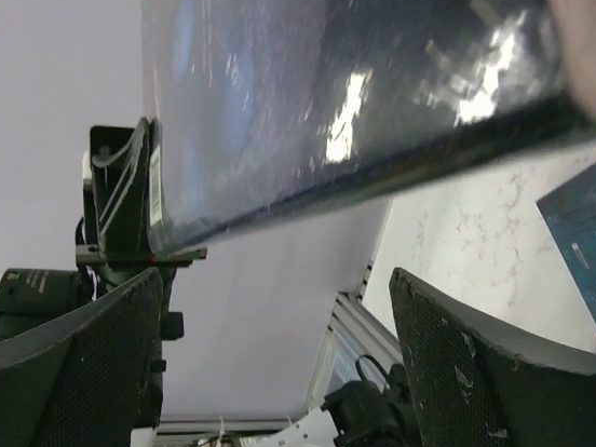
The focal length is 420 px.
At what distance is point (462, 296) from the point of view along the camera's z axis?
55.7 cm

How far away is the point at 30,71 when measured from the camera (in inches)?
21.59

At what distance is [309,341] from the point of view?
33.43 inches

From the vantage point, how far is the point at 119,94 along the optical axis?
597mm

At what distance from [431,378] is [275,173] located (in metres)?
0.067

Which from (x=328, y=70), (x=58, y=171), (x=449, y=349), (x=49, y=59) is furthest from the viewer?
(x=58, y=171)

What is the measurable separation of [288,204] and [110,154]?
279 mm

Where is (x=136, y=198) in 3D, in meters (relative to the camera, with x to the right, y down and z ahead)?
(-0.087, -0.014, 0.224)

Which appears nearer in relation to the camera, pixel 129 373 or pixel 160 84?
pixel 129 373

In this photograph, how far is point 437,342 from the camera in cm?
10.6

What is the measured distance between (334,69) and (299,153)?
19 mm

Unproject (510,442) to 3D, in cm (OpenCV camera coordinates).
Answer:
(3.6, 3.7, 7.4)

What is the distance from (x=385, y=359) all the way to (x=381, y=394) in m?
0.152

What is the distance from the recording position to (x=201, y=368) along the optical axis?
2.547ft

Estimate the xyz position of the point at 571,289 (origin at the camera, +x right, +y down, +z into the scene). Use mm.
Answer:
(274, 67, 432)

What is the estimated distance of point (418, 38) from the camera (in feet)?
0.191

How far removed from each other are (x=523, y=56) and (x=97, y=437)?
4.30 inches

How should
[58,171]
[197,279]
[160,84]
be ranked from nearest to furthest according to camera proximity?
[160,84]
[58,171]
[197,279]

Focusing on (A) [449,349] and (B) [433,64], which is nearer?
(B) [433,64]

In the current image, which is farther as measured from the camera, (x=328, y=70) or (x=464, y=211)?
(x=464, y=211)

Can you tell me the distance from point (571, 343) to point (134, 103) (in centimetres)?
61.7

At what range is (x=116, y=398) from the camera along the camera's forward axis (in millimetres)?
105

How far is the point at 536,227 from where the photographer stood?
47.7 cm
